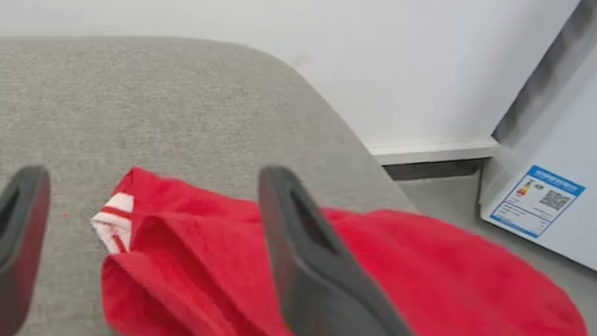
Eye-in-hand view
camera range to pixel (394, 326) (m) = 0.078
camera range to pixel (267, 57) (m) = 0.429
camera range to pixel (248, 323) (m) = 0.163
